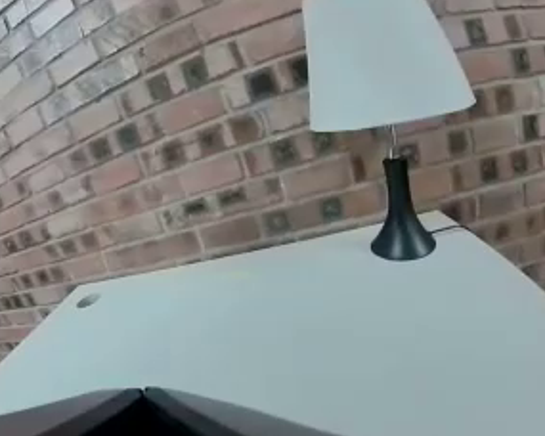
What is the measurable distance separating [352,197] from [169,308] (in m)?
0.380

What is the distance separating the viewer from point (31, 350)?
351mm

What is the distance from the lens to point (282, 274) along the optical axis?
478 millimetres

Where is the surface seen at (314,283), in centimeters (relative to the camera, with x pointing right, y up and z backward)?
(6.3, -9.3, -43.5)

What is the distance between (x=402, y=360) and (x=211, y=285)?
31.4 centimetres

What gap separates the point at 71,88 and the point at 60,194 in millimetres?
238

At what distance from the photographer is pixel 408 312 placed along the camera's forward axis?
0.339 metres

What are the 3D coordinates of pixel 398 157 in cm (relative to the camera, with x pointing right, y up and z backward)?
(18.0, 8.4, -43.3)

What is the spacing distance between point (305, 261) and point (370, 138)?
0.239m

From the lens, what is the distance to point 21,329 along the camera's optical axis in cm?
65.2

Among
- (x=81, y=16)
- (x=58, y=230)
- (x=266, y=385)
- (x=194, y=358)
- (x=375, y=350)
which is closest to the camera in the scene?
(x=266, y=385)

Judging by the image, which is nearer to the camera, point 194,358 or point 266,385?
point 266,385

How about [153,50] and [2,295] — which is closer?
[153,50]

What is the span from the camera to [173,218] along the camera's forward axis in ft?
1.841

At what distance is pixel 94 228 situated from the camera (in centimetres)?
55.6

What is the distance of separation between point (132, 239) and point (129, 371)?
0.334 meters

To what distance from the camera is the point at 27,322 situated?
0.641 metres

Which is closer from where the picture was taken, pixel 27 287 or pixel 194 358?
pixel 194 358

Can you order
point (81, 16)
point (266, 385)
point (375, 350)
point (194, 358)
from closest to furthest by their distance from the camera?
point (266, 385)
point (375, 350)
point (194, 358)
point (81, 16)

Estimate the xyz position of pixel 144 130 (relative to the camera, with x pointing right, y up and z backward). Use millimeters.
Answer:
(-228, 172, -503)

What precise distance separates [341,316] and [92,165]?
525mm

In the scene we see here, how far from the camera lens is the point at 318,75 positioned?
38.1 cm

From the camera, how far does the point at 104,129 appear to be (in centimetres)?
49.4
